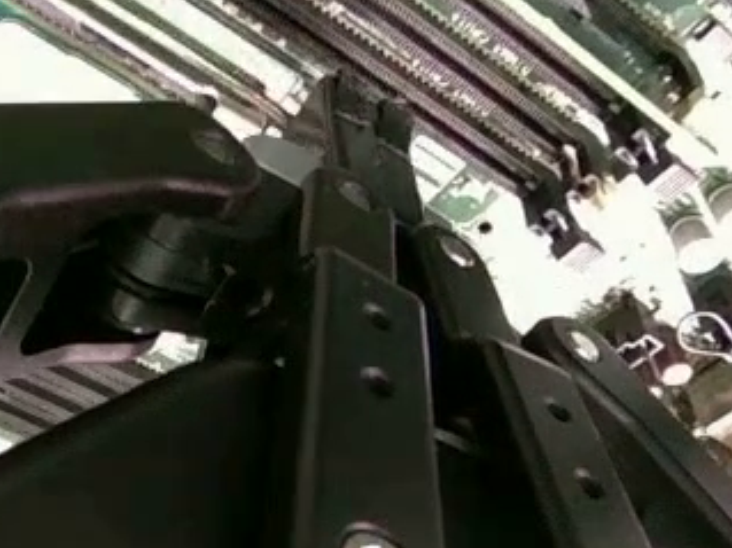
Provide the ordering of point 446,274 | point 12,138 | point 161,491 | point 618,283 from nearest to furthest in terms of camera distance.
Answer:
1. point 161,491
2. point 12,138
3. point 446,274
4. point 618,283

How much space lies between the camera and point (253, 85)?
16.3 cm

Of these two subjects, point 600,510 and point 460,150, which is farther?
point 460,150

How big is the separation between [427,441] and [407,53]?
0.091m

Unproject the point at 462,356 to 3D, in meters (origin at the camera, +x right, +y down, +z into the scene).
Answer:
(0.012, 0.010, 0.114)

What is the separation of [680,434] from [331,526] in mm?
71

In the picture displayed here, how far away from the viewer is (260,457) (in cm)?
8.4

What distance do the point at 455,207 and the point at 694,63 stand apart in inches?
1.92

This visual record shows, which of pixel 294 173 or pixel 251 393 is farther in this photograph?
pixel 294 173

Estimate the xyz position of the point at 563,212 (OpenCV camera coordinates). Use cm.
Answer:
(3.5, -1.1, 16.9)

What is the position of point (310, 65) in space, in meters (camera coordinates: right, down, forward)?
(-0.010, -0.036, 0.162)

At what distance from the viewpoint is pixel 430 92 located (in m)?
0.166

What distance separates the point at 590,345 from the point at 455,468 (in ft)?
0.143

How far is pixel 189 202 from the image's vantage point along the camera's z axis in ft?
0.365

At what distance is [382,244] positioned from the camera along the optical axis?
124 millimetres

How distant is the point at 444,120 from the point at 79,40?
6.5cm

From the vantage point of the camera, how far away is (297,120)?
156 mm

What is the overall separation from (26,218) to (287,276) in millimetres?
32

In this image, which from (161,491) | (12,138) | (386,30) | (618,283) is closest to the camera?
(161,491)

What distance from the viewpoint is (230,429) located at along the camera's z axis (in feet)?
0.278

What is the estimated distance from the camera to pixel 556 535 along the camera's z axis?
87 millimetres

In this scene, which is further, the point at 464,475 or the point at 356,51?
the point at 356,51

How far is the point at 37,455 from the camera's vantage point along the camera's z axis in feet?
0.232
